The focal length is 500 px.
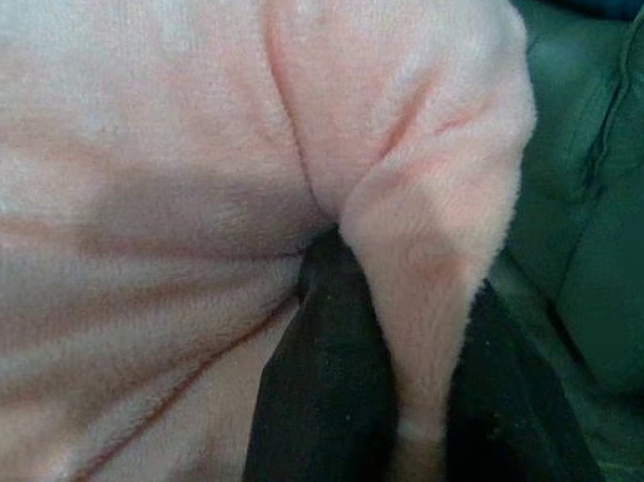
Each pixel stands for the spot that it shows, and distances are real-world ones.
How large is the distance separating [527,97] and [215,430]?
7.6 centimetres

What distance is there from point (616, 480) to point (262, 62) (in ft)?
2.343

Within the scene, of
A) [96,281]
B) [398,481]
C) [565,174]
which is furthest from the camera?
[565,174]

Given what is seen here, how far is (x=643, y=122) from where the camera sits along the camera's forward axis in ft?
1.699

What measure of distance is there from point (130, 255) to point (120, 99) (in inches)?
1.01

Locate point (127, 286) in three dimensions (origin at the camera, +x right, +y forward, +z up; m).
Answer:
(-0.032, 0.085, -0.008)

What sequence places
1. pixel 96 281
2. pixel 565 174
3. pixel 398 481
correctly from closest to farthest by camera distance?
pixel 398 481 → pixel 96 281 → pixel 565 174

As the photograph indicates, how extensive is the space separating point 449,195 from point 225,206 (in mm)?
39

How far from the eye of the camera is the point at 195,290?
8.9 cm

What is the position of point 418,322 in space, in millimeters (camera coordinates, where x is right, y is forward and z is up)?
(12, 63, -10)

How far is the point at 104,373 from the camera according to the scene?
8.6cm

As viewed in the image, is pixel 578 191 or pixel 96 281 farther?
pixel 578 191

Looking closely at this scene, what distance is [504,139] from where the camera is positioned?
7.1 cm

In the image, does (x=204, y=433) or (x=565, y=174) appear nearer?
(x=204, y=433)

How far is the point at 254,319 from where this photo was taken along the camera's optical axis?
0.306ft

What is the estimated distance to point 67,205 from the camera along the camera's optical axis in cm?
8.1

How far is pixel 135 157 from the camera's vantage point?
3.24 inches

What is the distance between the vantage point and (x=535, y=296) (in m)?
0.834

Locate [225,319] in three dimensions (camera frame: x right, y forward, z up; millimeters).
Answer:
(-17, 92, -14)

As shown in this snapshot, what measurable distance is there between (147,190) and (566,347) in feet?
2.616

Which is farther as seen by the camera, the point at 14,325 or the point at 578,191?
the point at 578,191

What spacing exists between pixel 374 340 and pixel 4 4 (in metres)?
0.079

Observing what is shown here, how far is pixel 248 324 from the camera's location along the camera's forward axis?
9.3 cm
